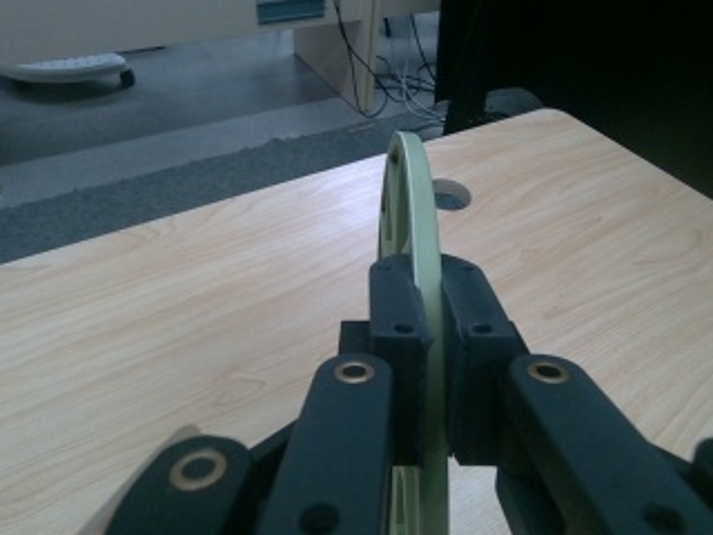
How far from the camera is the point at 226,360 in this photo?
0.322m

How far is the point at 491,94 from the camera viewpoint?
156.9 centimetres

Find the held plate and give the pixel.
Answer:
(411,235)

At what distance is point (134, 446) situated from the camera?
0.913 feet

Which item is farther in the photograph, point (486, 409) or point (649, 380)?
point (649, 380)

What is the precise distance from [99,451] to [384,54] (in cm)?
201.1

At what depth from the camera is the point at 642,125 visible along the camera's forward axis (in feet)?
3.620

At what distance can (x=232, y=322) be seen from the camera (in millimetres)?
344

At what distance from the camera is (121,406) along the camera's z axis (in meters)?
0.295

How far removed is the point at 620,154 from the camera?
534 millimetres

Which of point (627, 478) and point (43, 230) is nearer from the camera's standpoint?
point (627, 478)

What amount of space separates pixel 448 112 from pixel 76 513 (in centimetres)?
152.1

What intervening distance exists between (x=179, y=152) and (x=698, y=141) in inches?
52.81

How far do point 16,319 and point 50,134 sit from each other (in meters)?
1.423

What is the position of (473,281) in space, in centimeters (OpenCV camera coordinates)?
(2.3, 0.3, 9.6)

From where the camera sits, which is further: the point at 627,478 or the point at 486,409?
the point at 486,409

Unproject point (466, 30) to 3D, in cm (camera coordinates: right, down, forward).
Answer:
(32.2, -69.1, 139.4)

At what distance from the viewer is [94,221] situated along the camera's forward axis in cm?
123.9
